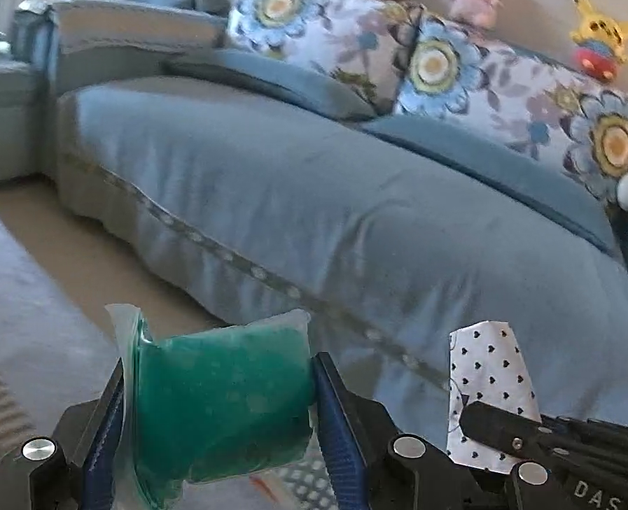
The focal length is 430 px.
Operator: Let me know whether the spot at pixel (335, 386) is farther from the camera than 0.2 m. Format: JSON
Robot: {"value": false}
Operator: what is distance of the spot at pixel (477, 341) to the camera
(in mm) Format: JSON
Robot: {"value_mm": 202}
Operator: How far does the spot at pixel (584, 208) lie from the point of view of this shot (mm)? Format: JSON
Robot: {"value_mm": 864}
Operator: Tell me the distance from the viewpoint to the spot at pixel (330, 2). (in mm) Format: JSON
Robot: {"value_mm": 1230}
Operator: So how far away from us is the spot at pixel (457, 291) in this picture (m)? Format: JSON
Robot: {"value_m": 0.651}
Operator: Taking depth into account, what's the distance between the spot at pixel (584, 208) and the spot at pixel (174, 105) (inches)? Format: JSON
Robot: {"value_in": 38.7}
